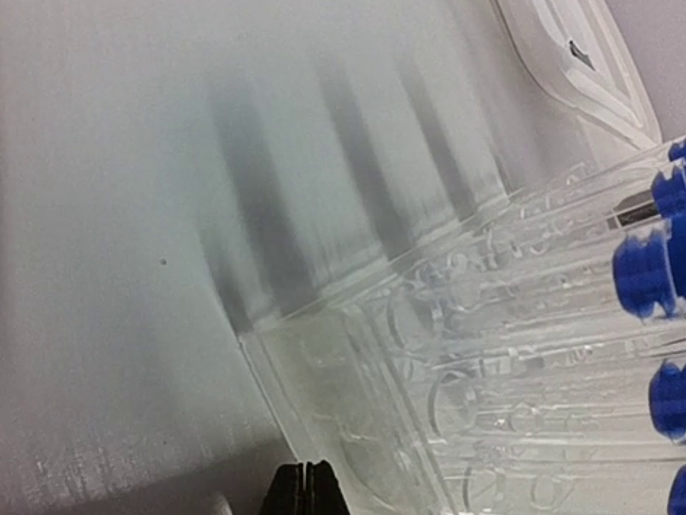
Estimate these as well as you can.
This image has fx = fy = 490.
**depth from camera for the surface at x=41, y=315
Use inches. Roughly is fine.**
3 in or so.

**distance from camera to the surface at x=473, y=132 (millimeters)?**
Around 181 mm.

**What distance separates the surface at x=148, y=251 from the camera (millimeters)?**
Around 93 mm.

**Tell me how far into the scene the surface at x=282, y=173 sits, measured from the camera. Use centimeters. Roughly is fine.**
Around 12 cm.

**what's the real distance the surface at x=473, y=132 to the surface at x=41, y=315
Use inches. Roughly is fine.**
Approximately 6 in.

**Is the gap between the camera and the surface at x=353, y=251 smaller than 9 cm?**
No

